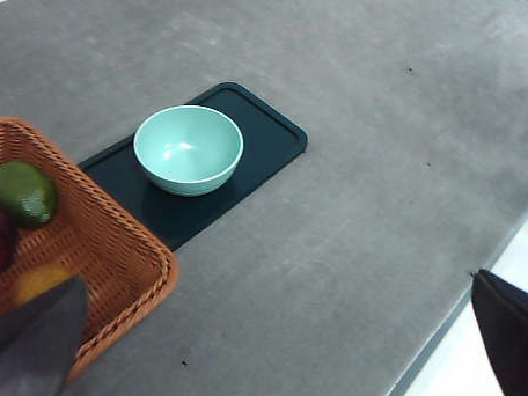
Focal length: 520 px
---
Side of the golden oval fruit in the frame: left.
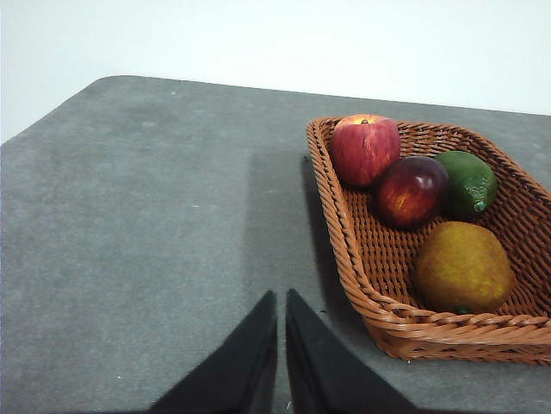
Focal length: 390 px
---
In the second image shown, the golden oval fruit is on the right.
